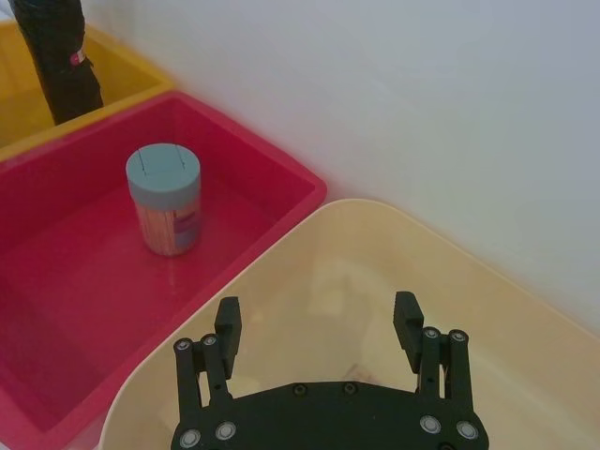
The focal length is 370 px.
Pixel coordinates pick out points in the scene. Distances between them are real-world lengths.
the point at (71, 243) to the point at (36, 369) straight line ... 9.5 centimetres
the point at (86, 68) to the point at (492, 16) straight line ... 32.7 centimetres
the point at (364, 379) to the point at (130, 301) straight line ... 18.1 centimetres
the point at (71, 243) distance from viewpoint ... 28.6 centimetres
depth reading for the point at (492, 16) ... 18.9 centimetres
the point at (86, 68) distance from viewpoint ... 33.0 centimetres
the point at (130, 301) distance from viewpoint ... 26.9 centimetres
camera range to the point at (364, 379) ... 27.0 centimetres
